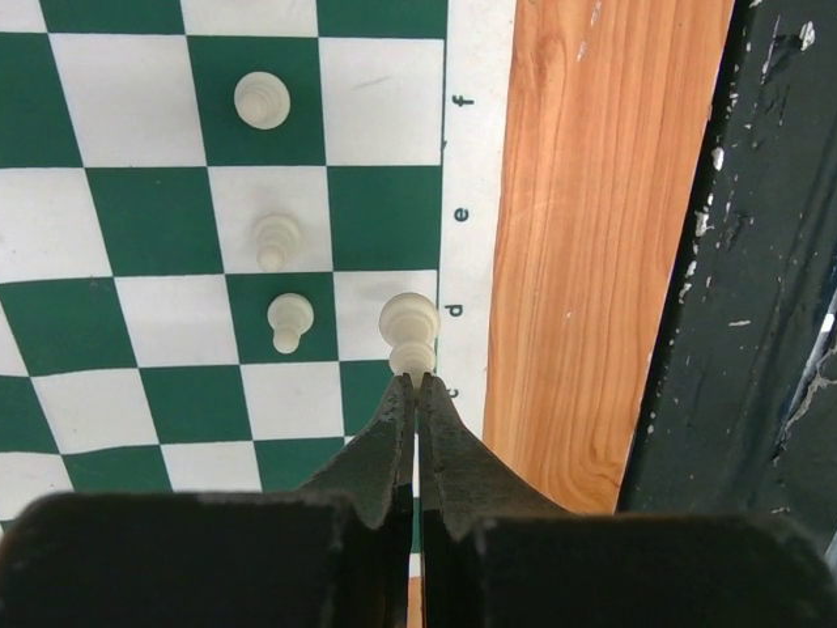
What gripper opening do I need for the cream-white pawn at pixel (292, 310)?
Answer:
Approximately 0.6in.
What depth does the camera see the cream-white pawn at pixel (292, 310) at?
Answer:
Approximately 7.8in.
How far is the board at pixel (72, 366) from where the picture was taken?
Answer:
Approximately 8.1in.
